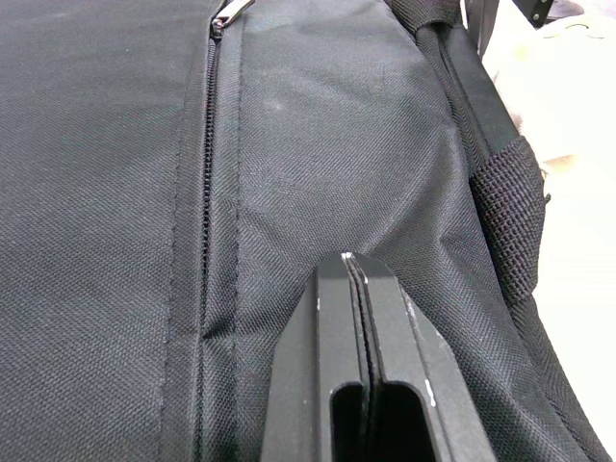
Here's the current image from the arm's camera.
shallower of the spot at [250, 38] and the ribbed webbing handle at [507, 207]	ribbed webbing handle at [507, 207]
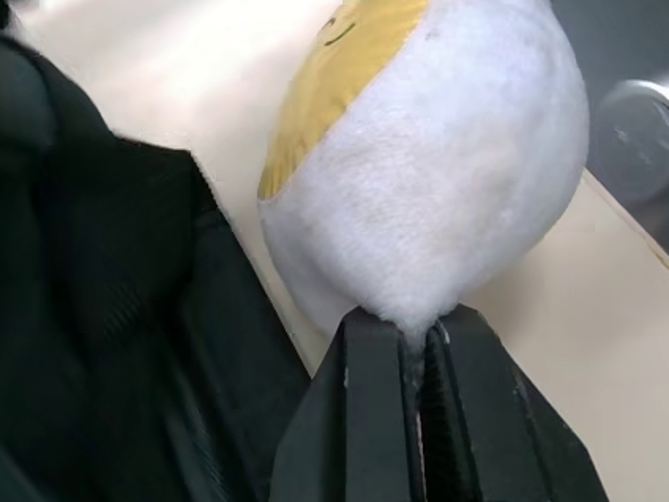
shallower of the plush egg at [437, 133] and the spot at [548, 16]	plush egg at [437, 133]
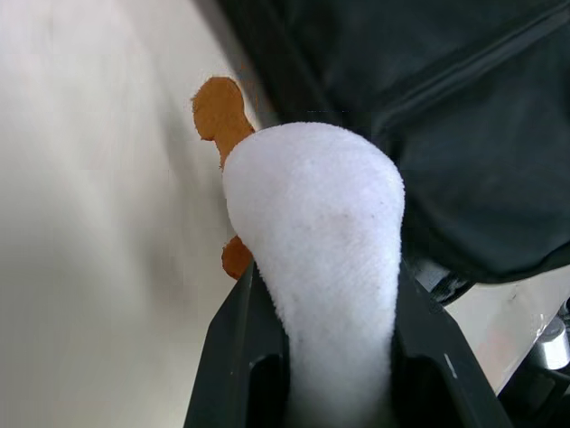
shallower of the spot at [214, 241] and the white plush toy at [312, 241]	white plush toy at [312, 241]
